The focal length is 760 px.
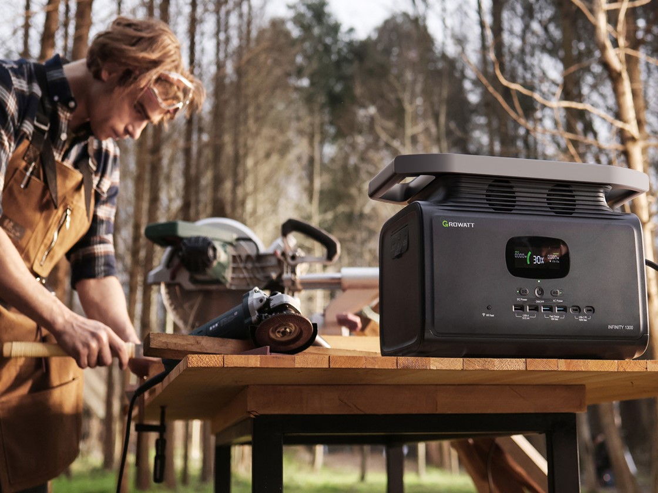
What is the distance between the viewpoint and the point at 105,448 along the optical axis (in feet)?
38.4

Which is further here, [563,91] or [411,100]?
[411,100]

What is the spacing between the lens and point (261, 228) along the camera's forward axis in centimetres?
1683

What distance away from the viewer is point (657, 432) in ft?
11.6

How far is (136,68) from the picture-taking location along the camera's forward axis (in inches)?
96.4

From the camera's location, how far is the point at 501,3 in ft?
44.1

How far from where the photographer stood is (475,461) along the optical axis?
111 inches

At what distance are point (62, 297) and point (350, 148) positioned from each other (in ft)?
51.2

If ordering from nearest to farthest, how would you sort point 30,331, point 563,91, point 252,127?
point 30,331 → point 563,91 → point 252,127

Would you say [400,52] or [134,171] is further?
[400,52]

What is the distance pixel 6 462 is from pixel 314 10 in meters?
21.9

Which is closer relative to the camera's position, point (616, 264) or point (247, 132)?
point (616, 264)

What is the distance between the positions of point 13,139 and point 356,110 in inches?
742

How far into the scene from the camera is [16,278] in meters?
2.01

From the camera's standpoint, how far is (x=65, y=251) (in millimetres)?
2670

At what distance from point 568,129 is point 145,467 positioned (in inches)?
269

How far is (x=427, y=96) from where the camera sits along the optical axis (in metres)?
15.2

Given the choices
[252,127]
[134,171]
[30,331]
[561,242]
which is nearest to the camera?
[561,242]

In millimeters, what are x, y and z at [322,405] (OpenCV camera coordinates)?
(-13, 308, 1473)

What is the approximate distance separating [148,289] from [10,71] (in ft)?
22.1

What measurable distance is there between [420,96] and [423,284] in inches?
607

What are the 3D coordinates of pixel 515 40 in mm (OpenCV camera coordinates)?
(3736, -4136, 15297)

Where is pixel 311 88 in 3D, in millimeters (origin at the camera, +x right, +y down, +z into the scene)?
(-516, -4557, 21984)
